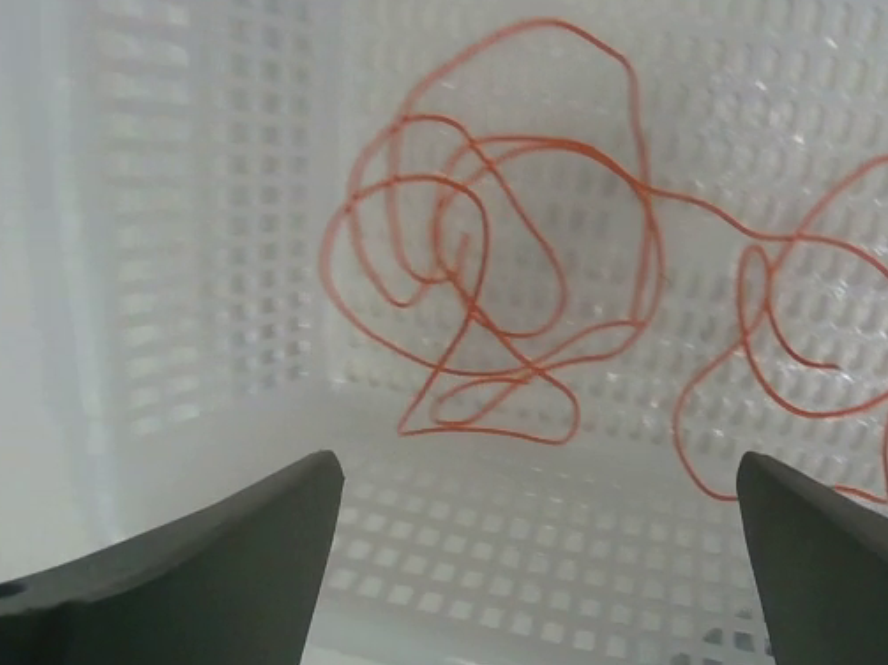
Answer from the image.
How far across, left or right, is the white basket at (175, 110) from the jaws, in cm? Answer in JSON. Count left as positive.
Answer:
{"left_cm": 10.8}
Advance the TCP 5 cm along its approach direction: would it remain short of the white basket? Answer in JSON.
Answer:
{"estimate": true}
